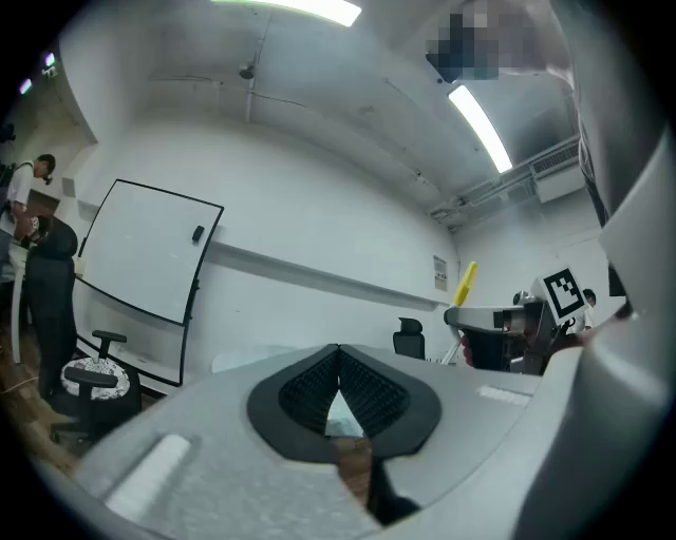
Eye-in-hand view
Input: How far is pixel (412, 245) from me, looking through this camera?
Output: About 8.1ft.
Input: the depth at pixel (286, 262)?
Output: About 5.0ft.
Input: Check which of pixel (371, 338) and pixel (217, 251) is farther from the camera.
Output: Pixel (371, 338).
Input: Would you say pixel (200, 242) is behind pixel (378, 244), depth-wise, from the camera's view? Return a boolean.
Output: False
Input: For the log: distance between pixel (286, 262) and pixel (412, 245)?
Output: About 6.6ft.
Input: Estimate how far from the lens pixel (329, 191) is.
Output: About 6.3ft.
